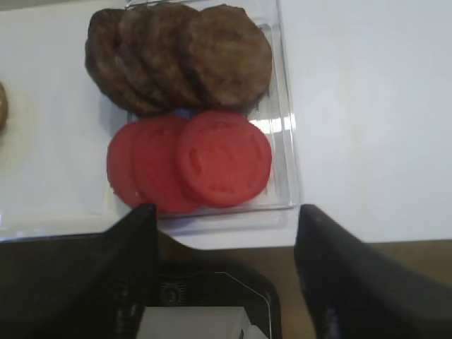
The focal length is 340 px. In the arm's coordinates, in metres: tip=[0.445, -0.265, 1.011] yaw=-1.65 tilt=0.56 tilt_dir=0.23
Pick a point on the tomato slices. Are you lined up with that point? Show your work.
Tomato slices: at (191, 164)
Where the gripper would land: (265, 219)
Error right in the image ≈ -0.055 m
Error up in the image ≈ 0.043 m
Image right, in the arm's axes = (cos(yaw), sin(yaw)) = (cos(-1.65), sin(-1.65)) = (-0.079, -0.997)
Image up, in the arm's axes = (-sin(yaw), cos(yaw)) = (0.997, -0.079)
Move = error right * image right + error up * image up = -0.055 * (-0.079, -0.997) + 0.043 * (0.997, -0.079) = (0.047, 0.051) m
New position = tip + move = (0.445, -0.265) + (0.047, 0.051) = (0.492, -0.214) m
Distance to move = sqrt(0.047^2 + 0.051^2) = 0.069 m
Lined up (within 0.02 m)? 0.069 >= 0.02, so no
